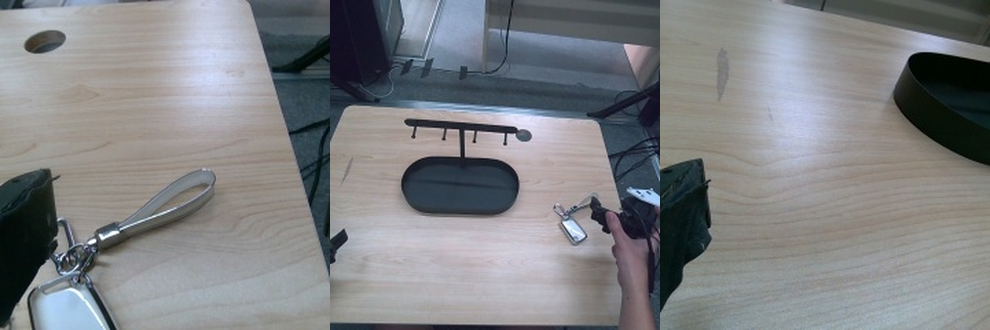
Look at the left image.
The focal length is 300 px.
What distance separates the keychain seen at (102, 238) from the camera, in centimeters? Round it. 19 cm
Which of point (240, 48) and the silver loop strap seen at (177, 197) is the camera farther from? Point (240, 48)
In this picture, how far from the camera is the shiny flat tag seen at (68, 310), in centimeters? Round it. 17 cm
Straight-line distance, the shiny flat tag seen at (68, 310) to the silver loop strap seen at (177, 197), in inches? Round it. 4 in
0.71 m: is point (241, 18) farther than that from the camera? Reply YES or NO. NO
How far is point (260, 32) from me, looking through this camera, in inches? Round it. 58 in
